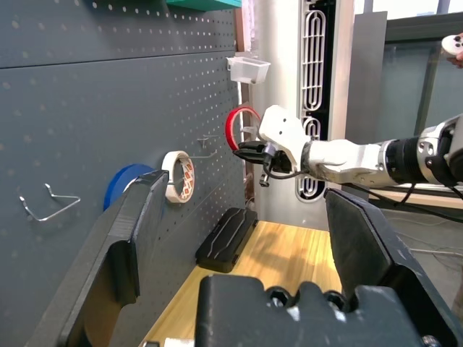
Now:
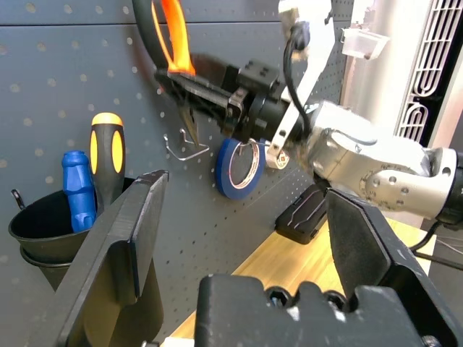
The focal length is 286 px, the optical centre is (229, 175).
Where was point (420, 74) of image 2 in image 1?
[306, 92]
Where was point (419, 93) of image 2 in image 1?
[309, 108]
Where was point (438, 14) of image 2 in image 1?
[308, 40]
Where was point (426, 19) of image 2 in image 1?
[299, 45]
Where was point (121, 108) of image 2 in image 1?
out of view
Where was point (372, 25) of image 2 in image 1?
[258, 52]
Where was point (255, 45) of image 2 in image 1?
[129, 82]
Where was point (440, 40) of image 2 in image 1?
[314, 61]
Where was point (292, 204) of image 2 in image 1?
[211, 233]
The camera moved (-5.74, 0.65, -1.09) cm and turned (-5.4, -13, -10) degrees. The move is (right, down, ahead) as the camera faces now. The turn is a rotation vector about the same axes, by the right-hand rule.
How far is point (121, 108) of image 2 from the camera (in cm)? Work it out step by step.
Same point in image 1: out of view, so can't triangulate
Depth by eye ≈ 27.1 cm
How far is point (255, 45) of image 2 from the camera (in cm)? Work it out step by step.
Same point in image 1: (129, 82)
Lens distortion: small
Without the rotation = (129, 82) rotated by (5.4, 13, 10) degrees = (214, 46)
Parallax in x = 214 - 255 = -41 px
Pixels from centre = 214 - 229 = -15 px
Depth = (focal length × move right - pixels from centre × move ahead) / parallax = (286 × (-5.74) - (-15) × (-1.09)) / (-41) = (-1641.64 - 16.35) / (-41) = -1657.99 / (-41) = 40.4 cm
